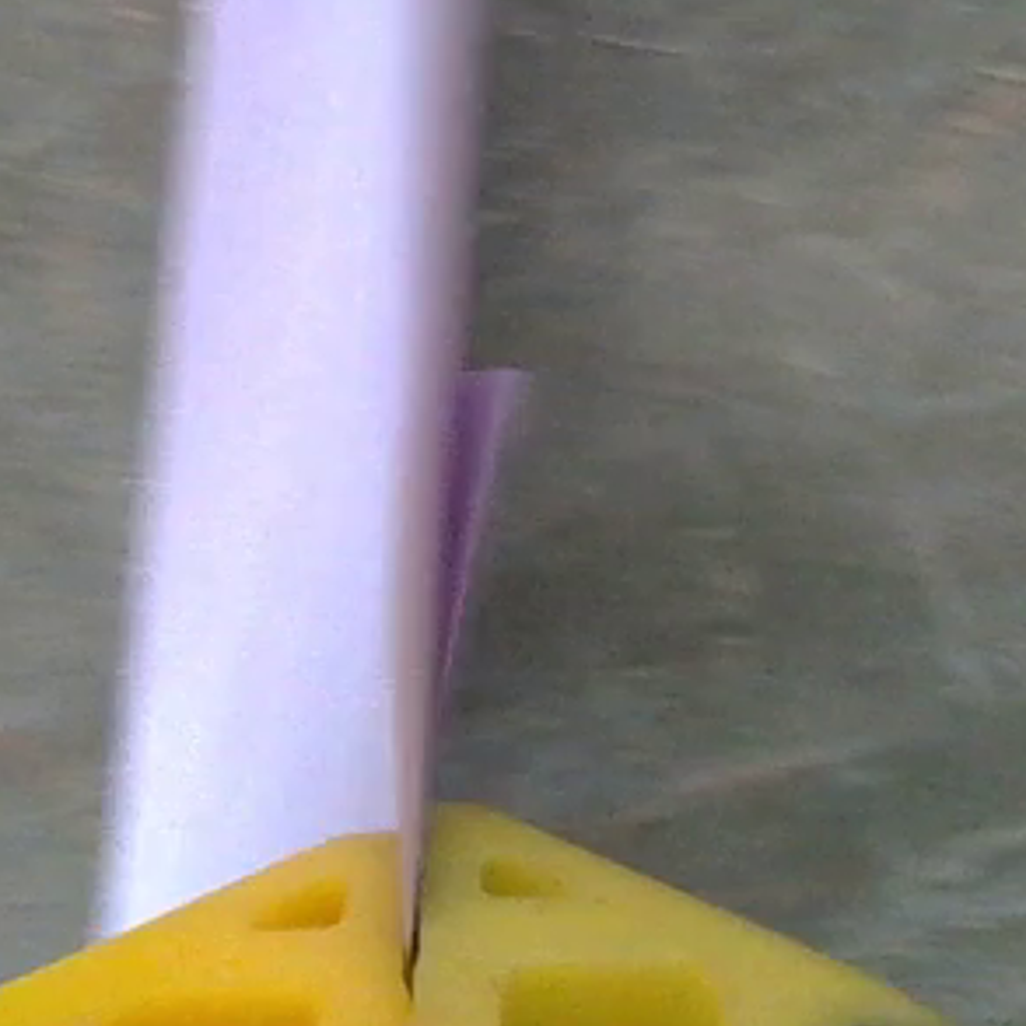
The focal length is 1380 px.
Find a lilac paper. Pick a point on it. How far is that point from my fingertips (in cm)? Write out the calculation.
Where the fingertips would meet: at (438, 884), depth ~ 9.4 cm
Lilac paper: at (278, 684), depth ~ 15.7 cm
Forward = object depth - fingertip depth = 15.7 - 9.4 = 6.3 cm
Right of the fingertips ~ -1.7 cm
Down from the fingertips ~ 0.1 cm
Distance = sqrt(forward**2 + right**2 + down**2) = sqrt(6.3**2 + (-1.7)**2 + 0.1**2) = 6.5 cm
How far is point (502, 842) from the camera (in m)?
0.09
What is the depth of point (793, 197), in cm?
15.0
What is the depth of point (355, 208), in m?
0.16
